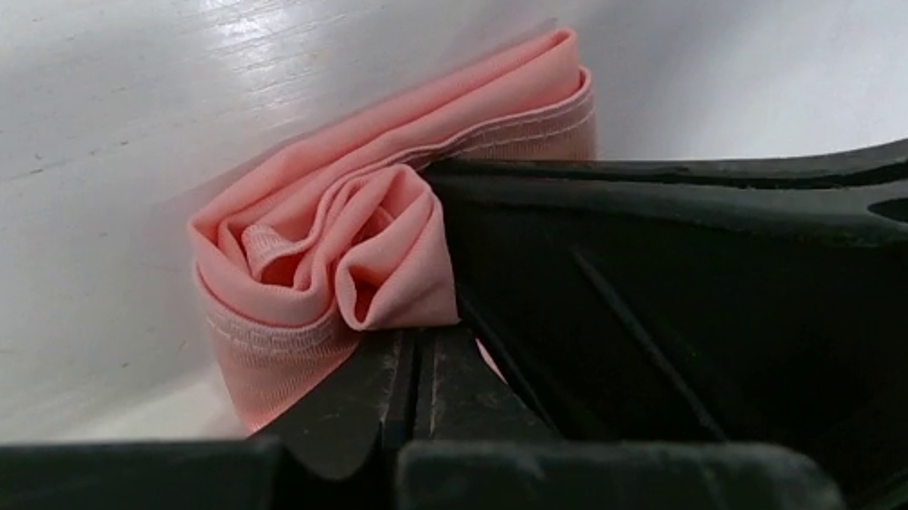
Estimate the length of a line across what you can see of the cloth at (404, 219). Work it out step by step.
Actual span ≈ 3.9 cm
Opposite edges: (350, 118), (457, 317)
Apparent span = sqrt((457 - 350)^2 + (317 - 118)^2) = 226 px
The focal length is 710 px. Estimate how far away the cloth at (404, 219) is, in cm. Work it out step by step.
Depth = focal length * actual span / apparent span = 710 * 3.9 / 226 = 12.3 cm
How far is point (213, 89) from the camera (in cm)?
10.7
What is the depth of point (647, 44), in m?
0.152
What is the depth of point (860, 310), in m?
0.085
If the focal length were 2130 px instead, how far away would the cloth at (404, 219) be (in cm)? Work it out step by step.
Depth = focal length * actual span / apparent span = 2130 * 3.9 / 226 = 36.8 cm
